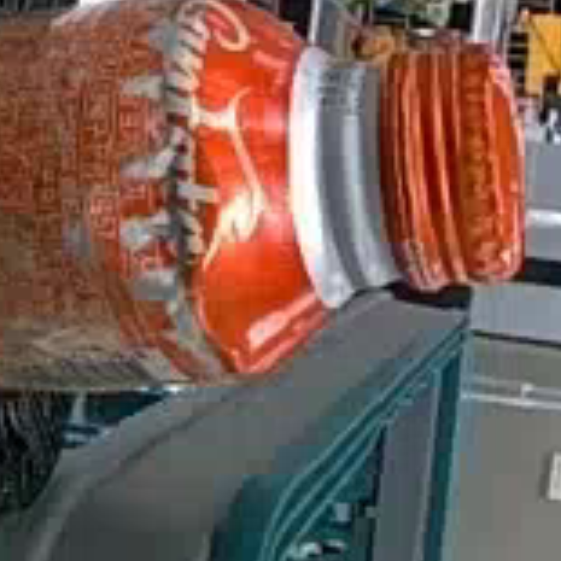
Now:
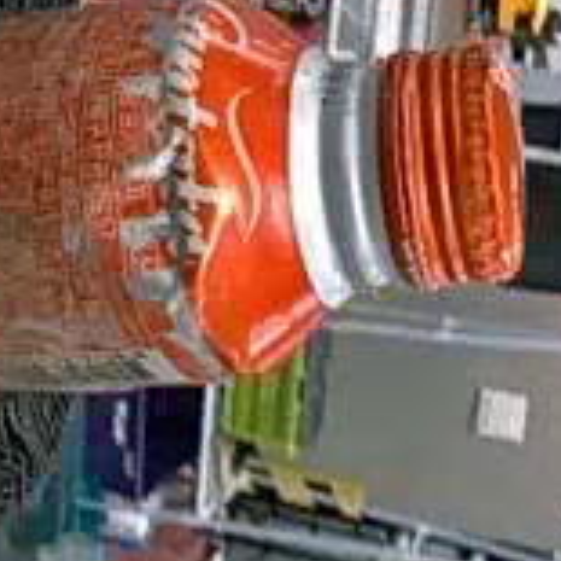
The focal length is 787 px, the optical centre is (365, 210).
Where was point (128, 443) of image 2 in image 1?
hidden
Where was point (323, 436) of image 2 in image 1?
hidden
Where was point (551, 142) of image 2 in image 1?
out of view
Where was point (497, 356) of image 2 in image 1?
out of view
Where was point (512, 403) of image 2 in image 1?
out of view
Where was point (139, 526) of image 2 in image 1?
out of view
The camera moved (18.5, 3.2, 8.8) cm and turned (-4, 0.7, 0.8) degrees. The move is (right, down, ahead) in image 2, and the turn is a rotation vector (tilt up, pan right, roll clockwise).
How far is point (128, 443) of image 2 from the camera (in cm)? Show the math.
Same point in image 1: hidden, so can't triangulate
Depth by eye ≈ 178.2 cm
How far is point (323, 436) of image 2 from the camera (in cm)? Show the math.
Same point in image 1: hidden, so can't triangulate
Depth by eye ≈ 224.5 cm
